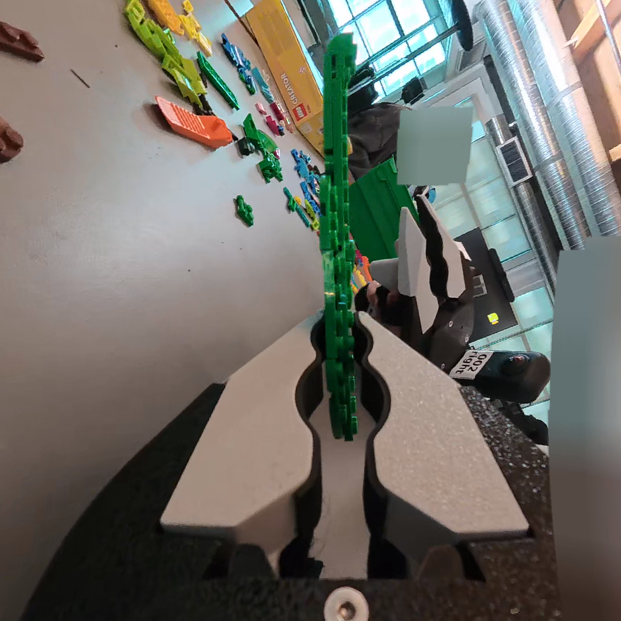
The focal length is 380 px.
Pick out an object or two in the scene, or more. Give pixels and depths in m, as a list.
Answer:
- yellow box [282,64]: 0.665 m
- grey table [64,291]: 0.116 m
- green plate assembly [336,175]: 0.139 m

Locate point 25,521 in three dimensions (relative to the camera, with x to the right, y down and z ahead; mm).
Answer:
(-59, 45, 79)

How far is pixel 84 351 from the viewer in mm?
112

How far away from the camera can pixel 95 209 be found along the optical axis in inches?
5.69

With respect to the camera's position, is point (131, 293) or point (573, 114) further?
point (573, 114)

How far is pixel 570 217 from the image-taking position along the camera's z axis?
4.881m

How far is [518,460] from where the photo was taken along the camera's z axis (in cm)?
6.9

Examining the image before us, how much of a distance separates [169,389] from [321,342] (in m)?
0.057

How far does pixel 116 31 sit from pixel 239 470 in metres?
0.247

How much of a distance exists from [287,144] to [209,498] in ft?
1.733

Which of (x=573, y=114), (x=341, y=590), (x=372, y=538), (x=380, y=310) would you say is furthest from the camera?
(x=573, y=114)

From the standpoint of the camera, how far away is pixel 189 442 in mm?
79

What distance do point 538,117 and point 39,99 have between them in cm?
613.1

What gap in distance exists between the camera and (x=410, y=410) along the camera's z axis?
0.084 meters

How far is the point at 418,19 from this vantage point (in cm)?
537.5

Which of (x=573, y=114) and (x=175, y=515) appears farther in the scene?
(x=573, y=114)

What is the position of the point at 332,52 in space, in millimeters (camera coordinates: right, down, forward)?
(9, -88, 142)

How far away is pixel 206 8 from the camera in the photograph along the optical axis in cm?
44.6
